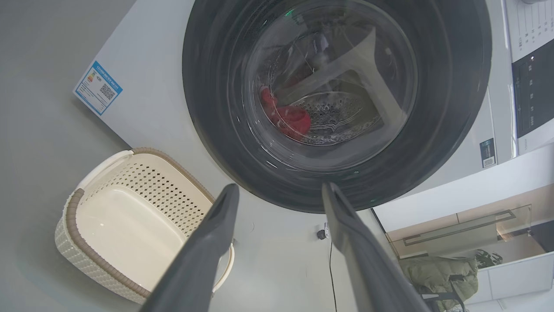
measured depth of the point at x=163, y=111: 44.2 cm
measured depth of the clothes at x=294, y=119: 46.1 cm
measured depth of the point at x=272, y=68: 40.0 cm
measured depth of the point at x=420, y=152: 35.8 cm
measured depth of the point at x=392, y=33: 32.3 cm
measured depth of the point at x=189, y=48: 33.4 cm
